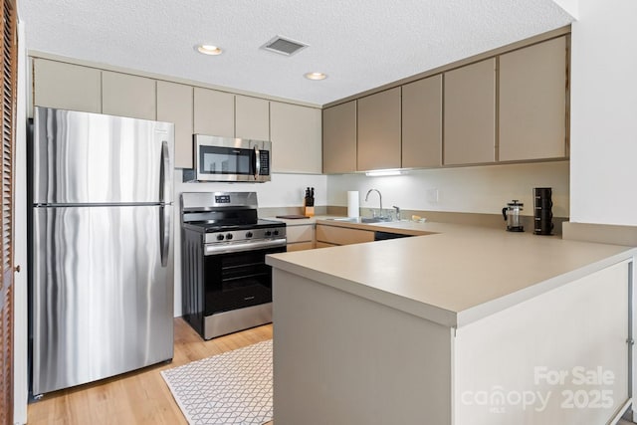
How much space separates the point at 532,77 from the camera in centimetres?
216

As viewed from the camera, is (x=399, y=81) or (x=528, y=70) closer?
(x=528, y=70)

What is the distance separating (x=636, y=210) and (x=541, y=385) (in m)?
1.19

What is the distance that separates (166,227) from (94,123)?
74 centimetres

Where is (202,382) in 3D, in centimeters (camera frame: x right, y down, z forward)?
(-71, 105, 221)

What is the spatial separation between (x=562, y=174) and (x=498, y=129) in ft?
1.68

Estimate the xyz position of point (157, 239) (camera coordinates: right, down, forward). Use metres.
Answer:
(-1.06, 0.18, 2.35)

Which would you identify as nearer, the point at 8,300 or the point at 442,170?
the point at 8,300

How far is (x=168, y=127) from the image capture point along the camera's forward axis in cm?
238

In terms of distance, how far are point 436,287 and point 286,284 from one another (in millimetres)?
615

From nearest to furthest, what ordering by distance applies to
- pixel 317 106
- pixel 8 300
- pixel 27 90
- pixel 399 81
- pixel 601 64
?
pixel 8 300 → pixel 601 64 → pixel 27 90 → pixel 399 81 → pixel 317 106

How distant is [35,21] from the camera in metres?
1.99

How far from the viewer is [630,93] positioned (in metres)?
1.77

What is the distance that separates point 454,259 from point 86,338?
2106mm

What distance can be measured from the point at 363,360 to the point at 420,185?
2479mm

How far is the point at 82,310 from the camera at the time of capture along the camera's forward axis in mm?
2092

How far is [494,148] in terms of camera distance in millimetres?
2379

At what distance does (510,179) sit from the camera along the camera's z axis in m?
2.62

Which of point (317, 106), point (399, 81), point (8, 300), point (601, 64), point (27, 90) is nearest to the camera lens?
point (8, 300)

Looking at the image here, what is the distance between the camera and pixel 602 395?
5.33 feet

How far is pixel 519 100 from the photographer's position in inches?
87.7

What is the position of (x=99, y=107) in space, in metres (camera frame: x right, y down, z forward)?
(-1.61, -0.77, 2.63)
